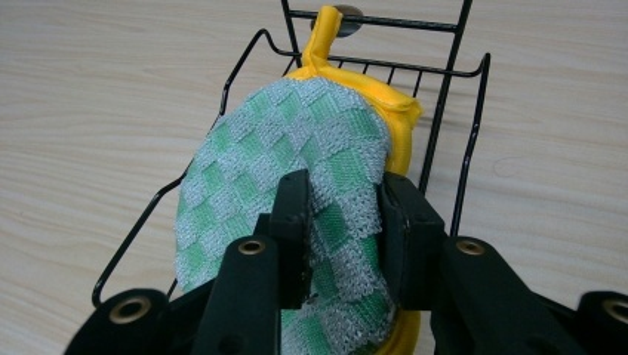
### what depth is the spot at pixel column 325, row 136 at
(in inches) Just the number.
3.8

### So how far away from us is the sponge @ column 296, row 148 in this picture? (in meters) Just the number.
0.101

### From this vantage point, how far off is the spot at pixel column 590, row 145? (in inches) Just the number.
7.8

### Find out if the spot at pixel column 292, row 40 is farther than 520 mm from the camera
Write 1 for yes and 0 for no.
0

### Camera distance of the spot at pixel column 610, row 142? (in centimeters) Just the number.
19.7

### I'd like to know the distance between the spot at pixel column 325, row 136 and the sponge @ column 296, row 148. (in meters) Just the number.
0.010

